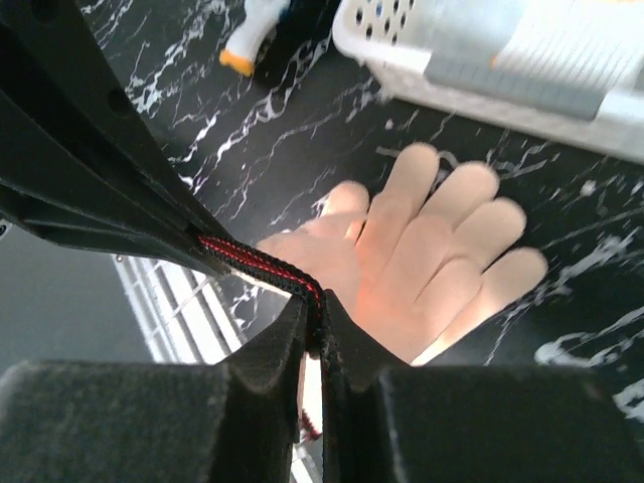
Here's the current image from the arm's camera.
Relative to the camera, the spot at (570, 465) sits at a depth of 0.029 m.
Between the spot at (586, 136) and the spot at (125, 366), the one more in the foreground is the spot at (125, 366).
Out of the spot at (439, 220) and the spot at (67, 216), the one further from the camera is the spot at (439, 220).
The spot at (84, 25) appears at a camera distance of 0.112 m.
